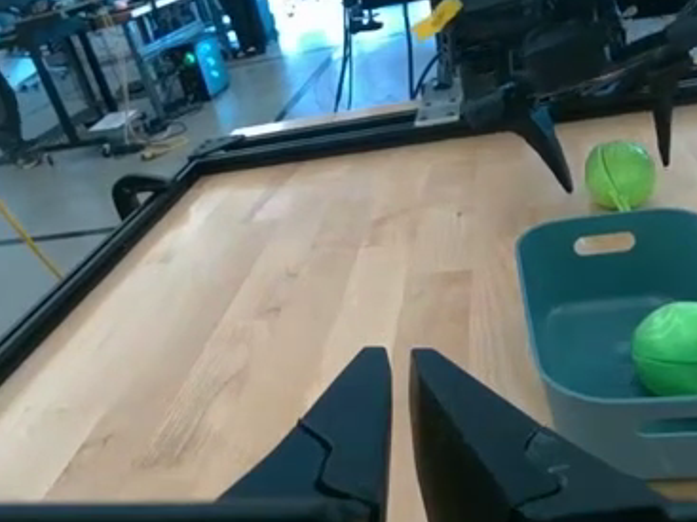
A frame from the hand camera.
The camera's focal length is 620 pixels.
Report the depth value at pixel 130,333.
I'd estimate 49.8cm.
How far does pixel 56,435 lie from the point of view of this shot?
The depth is 40.3cm.
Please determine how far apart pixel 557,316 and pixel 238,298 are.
25.6cm or so.
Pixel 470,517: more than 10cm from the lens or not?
no
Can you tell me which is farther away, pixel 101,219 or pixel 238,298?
That's pixel 101,219.
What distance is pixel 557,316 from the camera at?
Roughly 37.8cm from the viewpoint.
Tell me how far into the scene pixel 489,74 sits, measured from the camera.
Roughly 66.3cm from the viewpoint.
